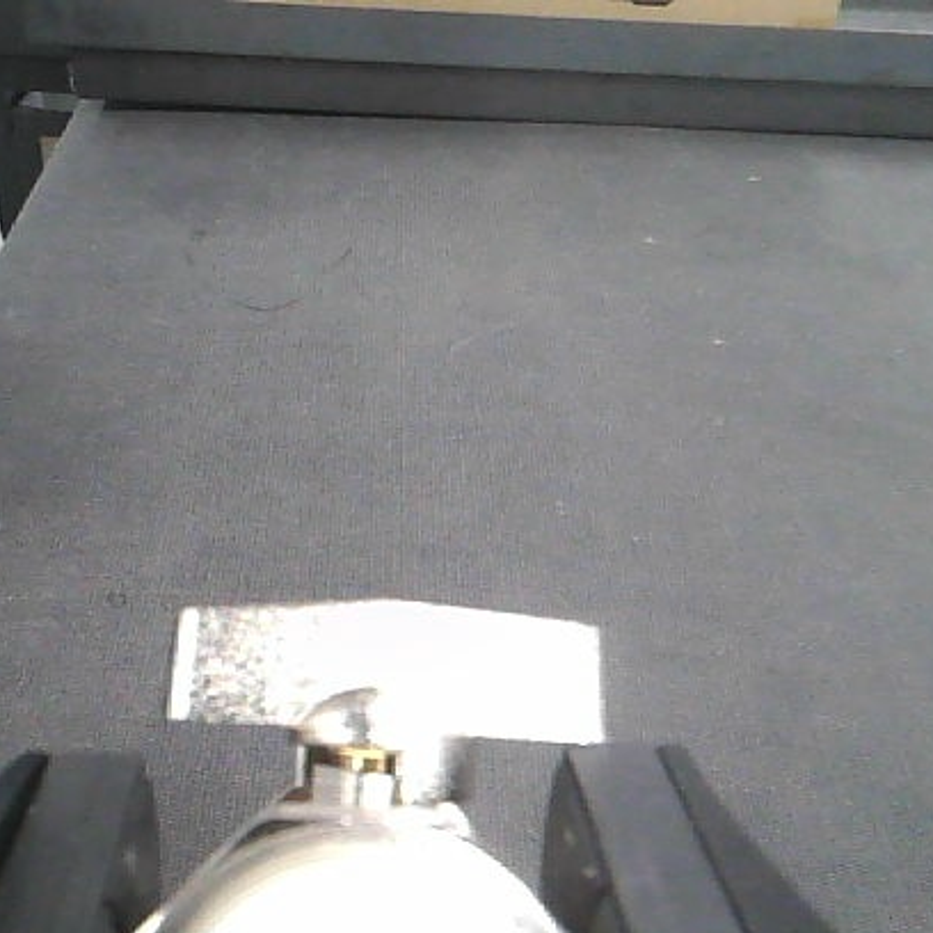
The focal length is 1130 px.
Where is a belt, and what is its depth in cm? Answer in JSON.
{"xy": [543, 344], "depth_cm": 63.9}
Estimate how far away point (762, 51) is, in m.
0.80
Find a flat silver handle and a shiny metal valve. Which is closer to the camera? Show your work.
Flat silver handle: pixel (394, 668), depth: about 12.1 cm
Shiny metal valve: pixel (360, 918), depth: about 8.8 cm
Comparison: 8.8 < 12.1
Closer: shiny metal valve
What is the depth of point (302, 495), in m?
0.54
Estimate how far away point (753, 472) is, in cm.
55.4
